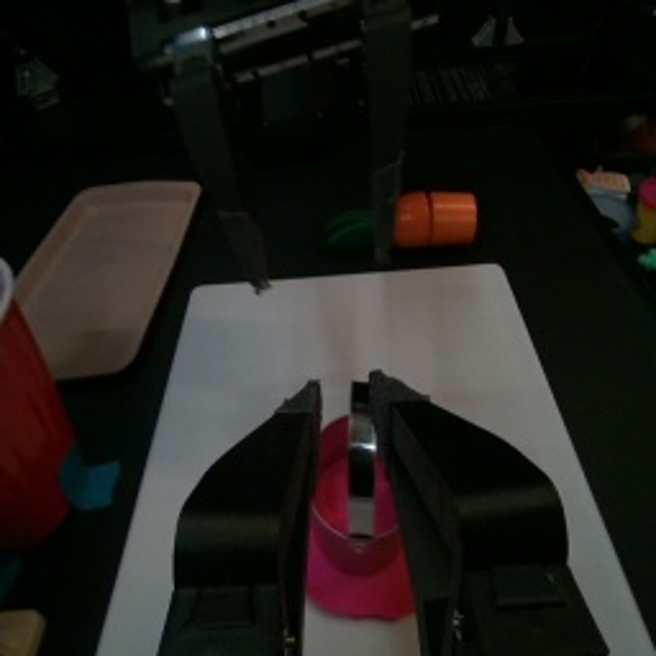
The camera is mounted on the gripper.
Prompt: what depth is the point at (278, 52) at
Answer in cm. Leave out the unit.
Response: 15.9

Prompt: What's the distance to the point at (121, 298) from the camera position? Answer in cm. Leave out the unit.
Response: 34.0

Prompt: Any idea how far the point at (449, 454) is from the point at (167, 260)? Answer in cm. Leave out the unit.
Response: 33.5

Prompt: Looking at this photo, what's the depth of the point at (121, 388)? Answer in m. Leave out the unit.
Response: 0.285

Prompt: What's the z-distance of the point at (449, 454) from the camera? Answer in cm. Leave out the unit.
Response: 8.6

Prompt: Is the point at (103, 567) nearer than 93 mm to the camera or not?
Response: no

